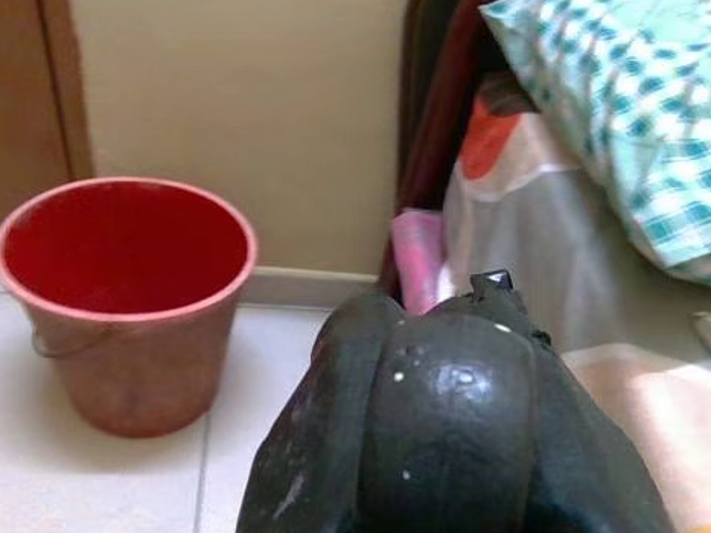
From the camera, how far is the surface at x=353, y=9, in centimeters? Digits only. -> 79.9
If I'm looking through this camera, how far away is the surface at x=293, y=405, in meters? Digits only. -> 0.074
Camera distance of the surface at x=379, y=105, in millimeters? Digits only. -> 885
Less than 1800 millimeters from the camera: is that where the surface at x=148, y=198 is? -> yes
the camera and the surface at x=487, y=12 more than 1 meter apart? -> no
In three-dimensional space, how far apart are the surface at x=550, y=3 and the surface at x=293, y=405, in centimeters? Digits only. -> 61.5
